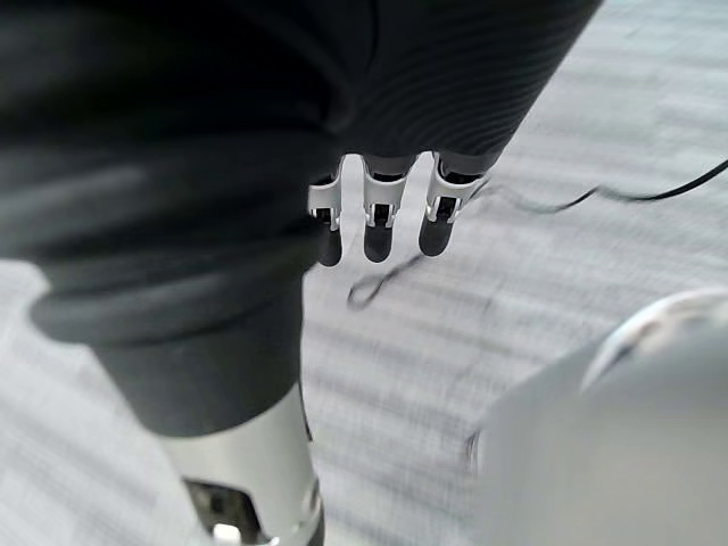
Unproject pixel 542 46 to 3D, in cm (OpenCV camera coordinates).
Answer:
(3.3, -4.3, 6.1)

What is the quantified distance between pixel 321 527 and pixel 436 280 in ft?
1.738

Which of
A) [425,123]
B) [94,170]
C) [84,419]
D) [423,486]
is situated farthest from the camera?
[84,419]

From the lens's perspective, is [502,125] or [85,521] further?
[85,521]

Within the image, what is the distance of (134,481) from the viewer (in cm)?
58.8

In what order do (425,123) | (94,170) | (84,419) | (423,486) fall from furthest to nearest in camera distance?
(84,419) → (423,486) → (425,123) → (94,170)

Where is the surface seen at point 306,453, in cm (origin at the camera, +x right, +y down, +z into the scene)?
(-1.1, 3.7, 7.5)

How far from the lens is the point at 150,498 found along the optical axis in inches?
22.46

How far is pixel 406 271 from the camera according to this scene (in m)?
0.607

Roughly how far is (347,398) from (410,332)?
0.147 metres

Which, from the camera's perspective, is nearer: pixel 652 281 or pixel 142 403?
pixel 142 403

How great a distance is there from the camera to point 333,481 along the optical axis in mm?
511

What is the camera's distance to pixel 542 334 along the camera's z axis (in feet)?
1.700

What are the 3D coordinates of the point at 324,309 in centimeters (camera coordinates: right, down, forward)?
(-5.5, 4.4, 61.7)

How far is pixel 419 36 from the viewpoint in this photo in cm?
5.4

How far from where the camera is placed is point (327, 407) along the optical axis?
55.2 cm

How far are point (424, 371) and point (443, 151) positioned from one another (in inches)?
18.94

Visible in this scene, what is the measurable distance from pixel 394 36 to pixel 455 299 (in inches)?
21.40

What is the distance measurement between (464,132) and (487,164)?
0.037 metres

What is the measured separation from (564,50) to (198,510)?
11.4cm

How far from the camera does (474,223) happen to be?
24.00 inches

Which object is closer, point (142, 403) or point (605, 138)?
point (142, 403)

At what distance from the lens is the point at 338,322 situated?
1.974 ft
